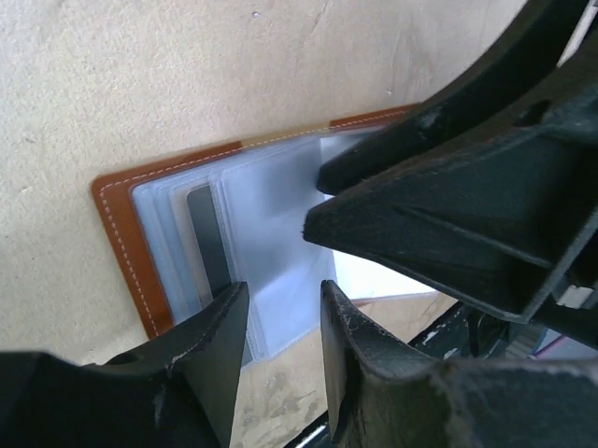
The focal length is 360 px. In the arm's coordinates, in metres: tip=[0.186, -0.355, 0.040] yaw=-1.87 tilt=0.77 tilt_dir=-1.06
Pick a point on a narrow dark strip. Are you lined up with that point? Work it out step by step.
Narrow dark strip: at (210, 245)
Spot straight below the gripper: (258, 269)
Offset right in the picture ≈ -0.022 m
Offset up in the picture ≈ 0.016 m
Picture right, in the arm's axes = (cos(yaw), sin(yaw)) = (cos(-1.87), sin(-1.87)) = (-0.295, -0.956)
Picture up, in the arm's axes = (-sin(yaw), cos(yaw)) = (0.956, -0.295)
Move = offset right * picture right + offset up * picture up = -0.022 * (-0.295, -0.956) + 0.016 * (0.956, -0.295) = (0.022, 0.016) m
Goal = tip + move = (0.186, -0.355) + (0.022, 0.016) = (0.208, -0.339) m
Distance to move = sqrt(0.022^2 + 0.016^2) = 0.027 m
Lined up (within 0.02 m)? 0.027 >= 0.02, so no
